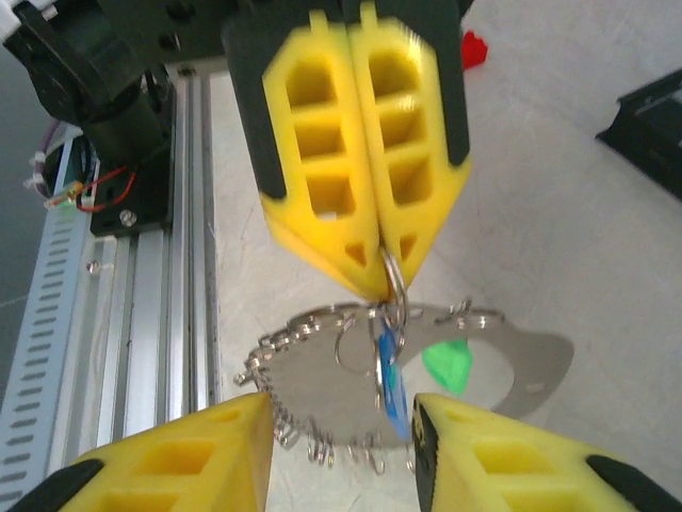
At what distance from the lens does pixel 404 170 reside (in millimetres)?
99

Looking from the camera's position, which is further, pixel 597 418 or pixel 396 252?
pixel 597 418

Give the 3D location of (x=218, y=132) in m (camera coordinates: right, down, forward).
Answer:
(-0.119, -0.126, 0.423)

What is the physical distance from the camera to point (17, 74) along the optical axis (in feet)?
1.617

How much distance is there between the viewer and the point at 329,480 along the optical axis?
0.255 metres

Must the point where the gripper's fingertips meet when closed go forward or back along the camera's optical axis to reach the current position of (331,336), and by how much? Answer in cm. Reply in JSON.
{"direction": "forward", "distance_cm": 2.7}

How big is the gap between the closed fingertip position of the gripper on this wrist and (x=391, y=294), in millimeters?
30

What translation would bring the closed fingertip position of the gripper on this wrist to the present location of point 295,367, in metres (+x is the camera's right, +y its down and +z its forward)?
(-0.014, -0.001, 0.038)

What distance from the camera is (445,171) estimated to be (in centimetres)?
9.9

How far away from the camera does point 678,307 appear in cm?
29.3

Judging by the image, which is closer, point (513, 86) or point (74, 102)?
point (74, 102)

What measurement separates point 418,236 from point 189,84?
17.60 inches

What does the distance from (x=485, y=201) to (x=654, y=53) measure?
0.276 metres

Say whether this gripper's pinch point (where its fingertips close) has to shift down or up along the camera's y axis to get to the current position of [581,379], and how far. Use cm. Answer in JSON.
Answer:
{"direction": "down", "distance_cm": 4.5}

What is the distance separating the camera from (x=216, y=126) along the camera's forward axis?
0.428m

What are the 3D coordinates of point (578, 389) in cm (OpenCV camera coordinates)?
(15.7, 8.6, 27.0)

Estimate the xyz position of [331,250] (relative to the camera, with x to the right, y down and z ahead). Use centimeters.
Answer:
(-0.1, -0.2, 9.7)

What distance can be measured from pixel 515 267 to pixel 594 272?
0.187 ft

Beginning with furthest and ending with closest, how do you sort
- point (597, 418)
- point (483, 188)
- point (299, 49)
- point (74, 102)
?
point (483, 188)
point (74, 102)
point (597, 418)
point (299, 49)

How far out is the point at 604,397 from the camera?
26.6cm

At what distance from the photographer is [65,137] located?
0.436 m

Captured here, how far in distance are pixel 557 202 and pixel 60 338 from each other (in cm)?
41.1

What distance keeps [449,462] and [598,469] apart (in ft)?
0.069

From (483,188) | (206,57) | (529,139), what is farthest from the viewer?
(529,139)

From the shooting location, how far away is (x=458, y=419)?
0.077 meters

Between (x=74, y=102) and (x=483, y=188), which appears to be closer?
(x=74, y=102)

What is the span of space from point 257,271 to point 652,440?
0.939ft
